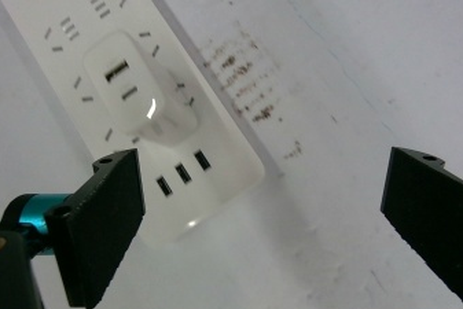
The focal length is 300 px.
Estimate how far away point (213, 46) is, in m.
0.21
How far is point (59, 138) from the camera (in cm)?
22.1
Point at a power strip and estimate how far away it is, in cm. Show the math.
Position in the image: (202, 166)
Endpoints: (77, 127), (190, 59)
Apparent size = √((190 - 77)² + (127 - 59)²) = 132 px
True size ≈ 8.4 cm
Depth = focal length × true size / apparent size = 300 × 8.4 / 132 = 19.1 cm
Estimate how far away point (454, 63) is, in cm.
19.6
